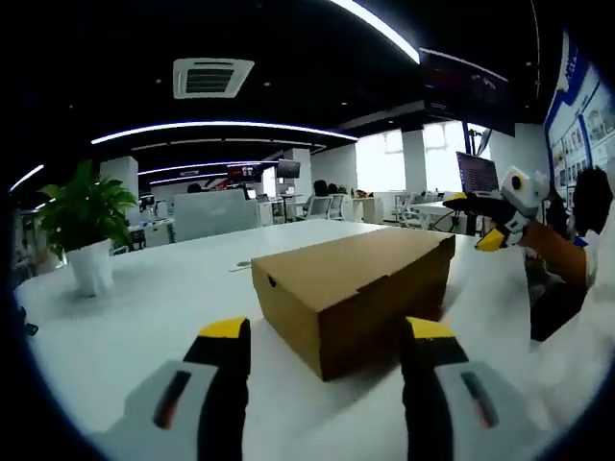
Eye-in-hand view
**What's nearer the camera in this picture, the plain brown cardboard shoe box at column 352, row 287 or the spot at pixel column 388, row 265?**
The plain brown cardboard shoe box at column 352, row 287

**From the viewpoint of this shot, is the spot at pixel column 289, row 121 under 2.1 meters away?**
No

**Where along the depth axis is the spot at pixel column 167, row 184, counting from the camera?**
Approximately 4.79 meters

**From this vantage point, how far off is the spot at pixel column 184, row 185?**
Approximately 5.12 meters

**depth from camera for the spot at pixel column 253, row 128**
Approximately 4.32 meters

**Taking depth into account, what's the distance between the plain brown cardboard shoe box at column 352, row 287 and the spot at pixel column 184, row 185?**
Approximately 6.73 meters

